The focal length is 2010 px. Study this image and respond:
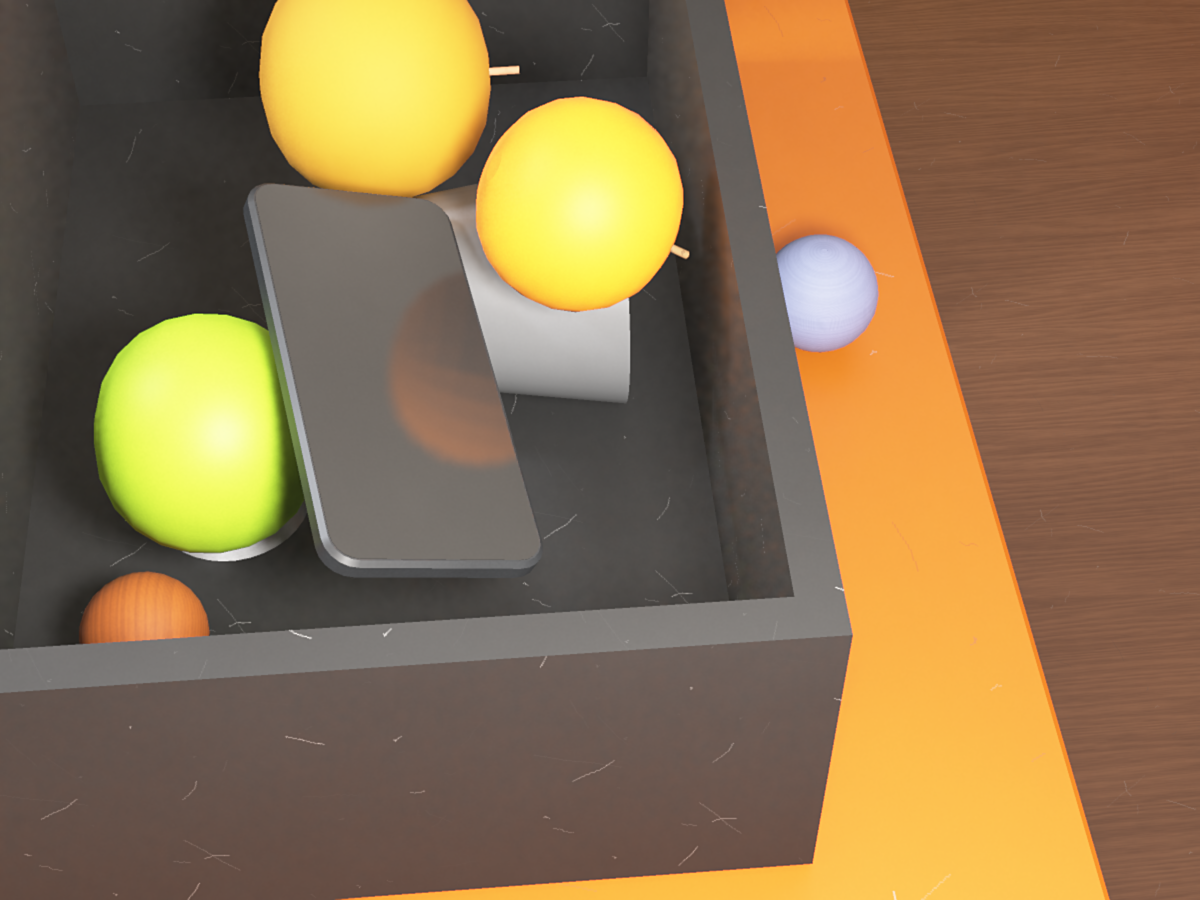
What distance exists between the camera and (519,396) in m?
0.724

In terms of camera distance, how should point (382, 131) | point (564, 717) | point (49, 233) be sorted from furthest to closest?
point (49, 233)
point (382, 131)
point (564, 717)

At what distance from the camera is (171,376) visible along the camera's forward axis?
1.981ft

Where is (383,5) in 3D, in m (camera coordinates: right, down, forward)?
(-0.070, -0.143, 0.650)

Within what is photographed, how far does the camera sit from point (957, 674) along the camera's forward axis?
2.144ft

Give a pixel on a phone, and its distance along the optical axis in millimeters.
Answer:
(388, 387), 607 millimeters

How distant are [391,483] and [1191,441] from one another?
129.0cm

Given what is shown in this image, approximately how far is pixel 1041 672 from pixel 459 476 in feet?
0.671

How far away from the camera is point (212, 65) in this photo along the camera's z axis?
0.816 metres

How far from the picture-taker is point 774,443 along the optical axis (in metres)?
0.557

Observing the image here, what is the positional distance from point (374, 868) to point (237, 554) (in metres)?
0.135

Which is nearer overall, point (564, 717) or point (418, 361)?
point (564, 717)

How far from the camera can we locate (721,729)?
544 mm

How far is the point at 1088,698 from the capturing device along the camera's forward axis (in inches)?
61.86

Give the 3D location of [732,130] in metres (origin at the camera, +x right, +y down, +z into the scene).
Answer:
(0.042, -0.102, 0.641)

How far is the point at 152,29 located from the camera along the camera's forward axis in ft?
2.624

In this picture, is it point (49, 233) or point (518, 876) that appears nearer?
point (518, 876)

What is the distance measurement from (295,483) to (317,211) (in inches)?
3.46
